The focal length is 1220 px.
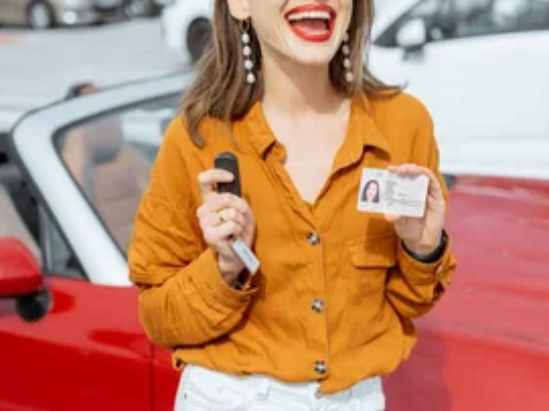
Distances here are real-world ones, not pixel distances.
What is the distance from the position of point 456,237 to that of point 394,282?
1310 mm

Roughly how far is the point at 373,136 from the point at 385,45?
18.5 feet

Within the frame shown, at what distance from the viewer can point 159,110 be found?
11.9 feet

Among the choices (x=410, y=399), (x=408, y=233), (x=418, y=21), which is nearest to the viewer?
(x=408, y=233)

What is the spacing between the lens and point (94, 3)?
70.2ft

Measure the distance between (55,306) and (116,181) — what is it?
49 cm

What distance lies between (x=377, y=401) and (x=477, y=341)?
63 cm

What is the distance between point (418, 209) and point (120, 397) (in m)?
1.30

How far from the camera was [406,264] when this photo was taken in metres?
1.92

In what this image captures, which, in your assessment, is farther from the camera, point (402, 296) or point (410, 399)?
point (410, 399)

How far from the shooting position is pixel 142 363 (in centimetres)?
277

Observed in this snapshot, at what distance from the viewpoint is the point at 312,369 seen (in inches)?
75.7

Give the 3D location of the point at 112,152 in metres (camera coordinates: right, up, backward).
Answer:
(-0.45, 0.15, -3.40)

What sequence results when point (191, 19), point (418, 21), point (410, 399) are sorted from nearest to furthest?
point (410, 399), point (418, 21), point (191, 19)

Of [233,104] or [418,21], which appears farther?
[418,21]

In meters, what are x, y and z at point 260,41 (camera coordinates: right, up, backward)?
(-0.02, 0.27, -1.99)

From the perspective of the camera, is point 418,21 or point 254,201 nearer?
point 254,201

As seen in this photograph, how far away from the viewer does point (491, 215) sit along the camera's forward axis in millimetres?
3505

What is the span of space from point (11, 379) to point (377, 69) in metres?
4.80

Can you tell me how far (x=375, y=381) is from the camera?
2.02m

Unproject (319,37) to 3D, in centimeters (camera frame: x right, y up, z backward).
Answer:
(7, 26, -191)

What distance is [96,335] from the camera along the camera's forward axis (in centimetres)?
287

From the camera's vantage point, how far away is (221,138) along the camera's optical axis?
1948 millimetres
